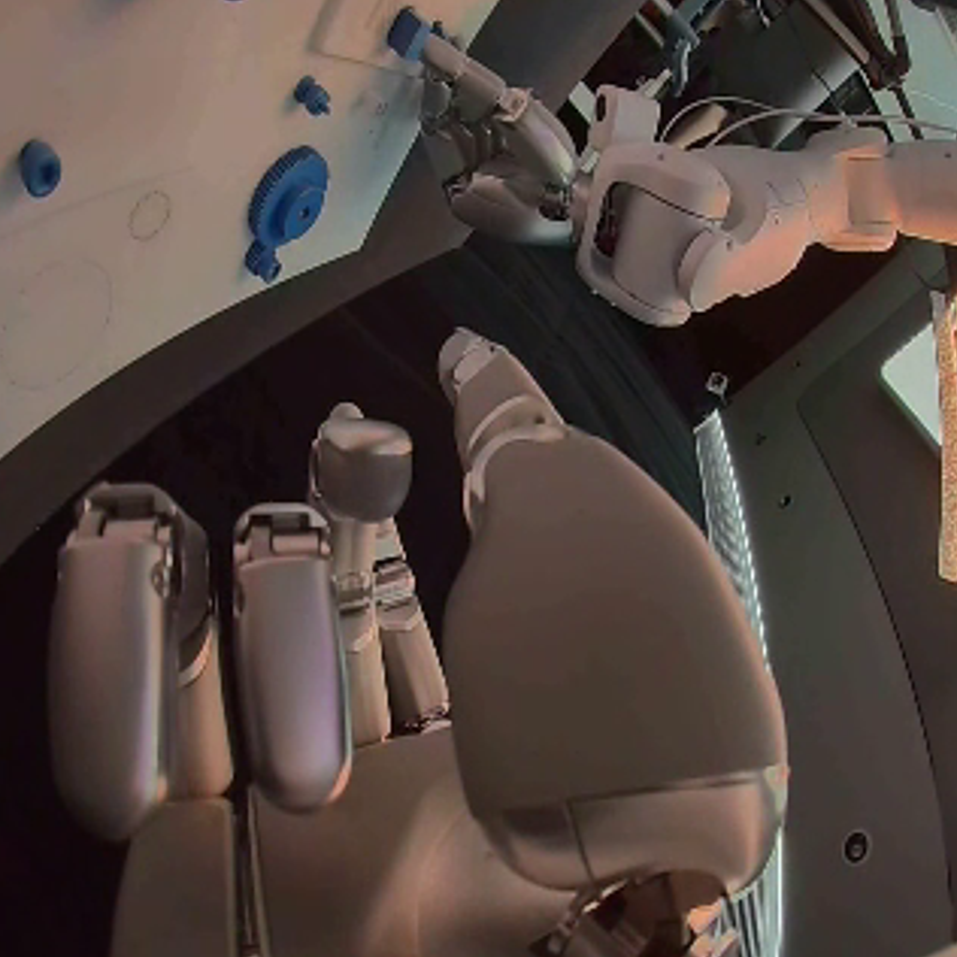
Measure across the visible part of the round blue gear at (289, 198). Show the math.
True size ~ 7.3 cm
Edges: (248, 260), (319, 154)
Apparent size = sqrt((319 - 248)**2 + (260 - 154)**2) = 128 px
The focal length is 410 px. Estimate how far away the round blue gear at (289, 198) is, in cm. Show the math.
Depth = focal length * true size / apparent size = 410 * 7.3 / 128 = 23.4 cm
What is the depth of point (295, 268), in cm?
30.9
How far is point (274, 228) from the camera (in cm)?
22.6
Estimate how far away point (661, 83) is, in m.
1.084
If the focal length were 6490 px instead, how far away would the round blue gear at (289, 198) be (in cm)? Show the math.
Depth = focal length * true size / apparent size = 6490 * 7.3 / 128 = 370.1 cm
